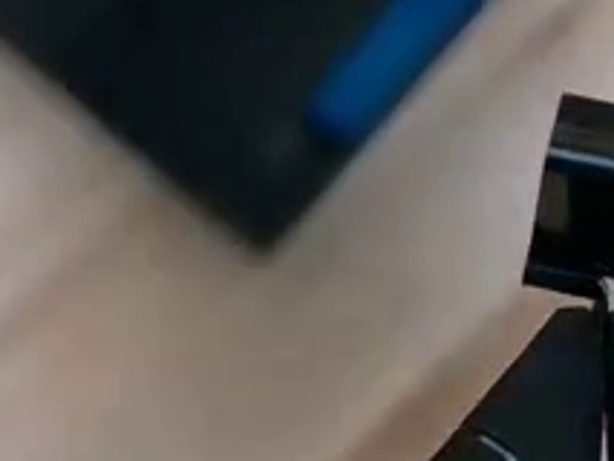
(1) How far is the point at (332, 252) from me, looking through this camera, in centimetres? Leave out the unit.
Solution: 21.9
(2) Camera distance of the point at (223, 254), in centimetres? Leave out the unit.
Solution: 21.9
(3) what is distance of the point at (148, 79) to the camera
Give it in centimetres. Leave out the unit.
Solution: 21.3
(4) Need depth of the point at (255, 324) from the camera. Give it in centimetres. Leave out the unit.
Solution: 21.8
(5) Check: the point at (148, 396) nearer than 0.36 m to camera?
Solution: Yes
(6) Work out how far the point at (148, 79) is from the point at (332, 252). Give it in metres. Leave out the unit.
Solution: 0.055
